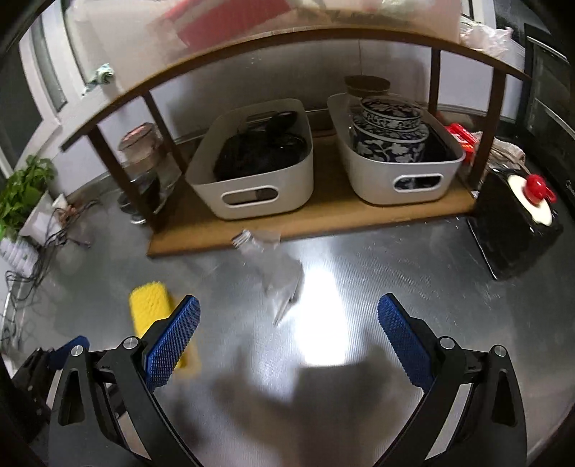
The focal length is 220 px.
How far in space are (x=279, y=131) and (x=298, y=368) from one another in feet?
1.044

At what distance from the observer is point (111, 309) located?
0.215 metres

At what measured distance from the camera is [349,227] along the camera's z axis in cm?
22.5

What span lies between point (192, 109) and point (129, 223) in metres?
0.234

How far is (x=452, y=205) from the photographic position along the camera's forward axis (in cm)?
21.2

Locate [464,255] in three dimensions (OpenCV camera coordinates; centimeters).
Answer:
(19.1, 2.1, 18.0)

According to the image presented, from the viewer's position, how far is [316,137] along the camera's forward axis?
13.71 inches

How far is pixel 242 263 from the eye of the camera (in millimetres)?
228

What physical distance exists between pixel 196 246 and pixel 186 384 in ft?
0.507

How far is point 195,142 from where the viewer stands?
0.369 m

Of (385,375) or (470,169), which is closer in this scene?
(385,375)

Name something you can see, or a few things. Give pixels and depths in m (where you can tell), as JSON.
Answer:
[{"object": "black box", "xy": [518, 230]}, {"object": "crushed clear plastic bottle", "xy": [275, 268]}, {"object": "potted plant", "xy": [22, 190]}, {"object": "wooden shelf", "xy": [323, 219], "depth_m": 0.236}]

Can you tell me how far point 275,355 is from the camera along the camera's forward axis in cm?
16.5

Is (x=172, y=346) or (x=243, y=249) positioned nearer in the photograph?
(x=172, y=346)

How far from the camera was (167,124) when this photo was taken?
34.3 cm

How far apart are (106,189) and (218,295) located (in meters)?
0.477

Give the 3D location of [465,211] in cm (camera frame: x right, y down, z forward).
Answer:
(21.8, -3.0, 20.4)

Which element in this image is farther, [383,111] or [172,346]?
[383,111]
